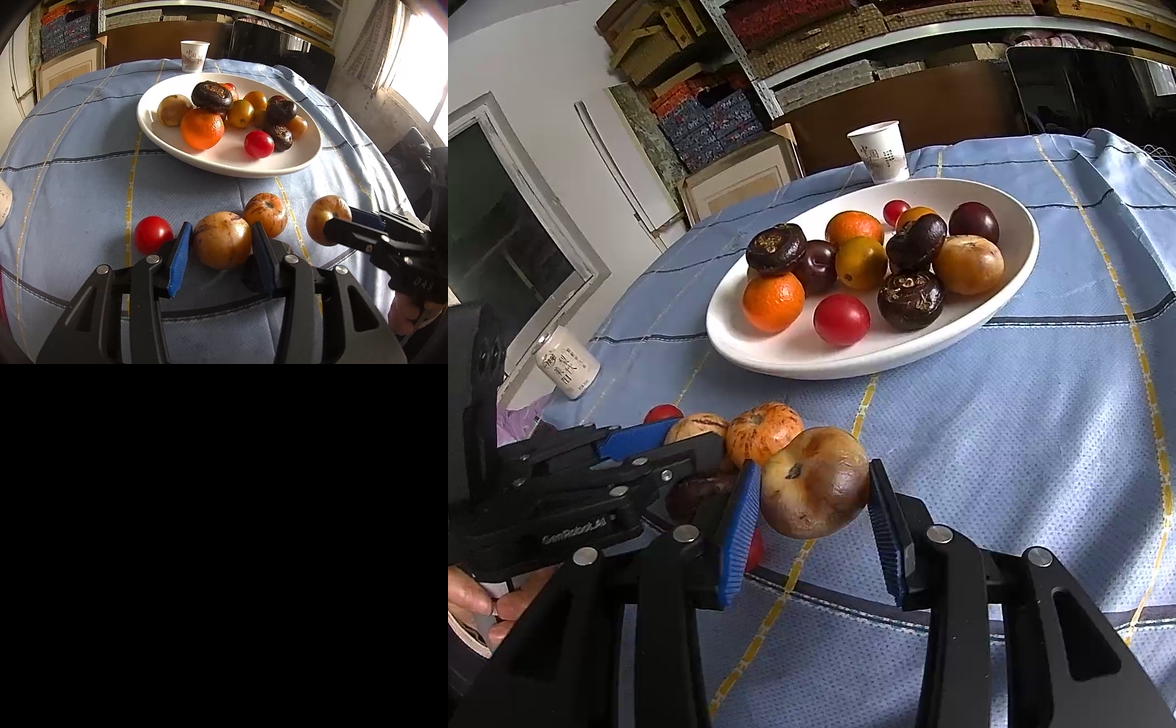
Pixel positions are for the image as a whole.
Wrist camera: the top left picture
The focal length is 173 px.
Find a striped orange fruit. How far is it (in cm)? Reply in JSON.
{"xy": [264, 213], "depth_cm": 12.8}
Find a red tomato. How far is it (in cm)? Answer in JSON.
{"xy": [152, 234], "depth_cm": 10.7}
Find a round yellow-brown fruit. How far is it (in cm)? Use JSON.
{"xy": [222, 243], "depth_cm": 10.3}
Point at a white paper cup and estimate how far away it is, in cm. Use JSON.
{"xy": [194, 56], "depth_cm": 32.7}
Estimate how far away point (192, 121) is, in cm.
15.9
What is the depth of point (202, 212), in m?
0.152
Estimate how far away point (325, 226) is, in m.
0.111
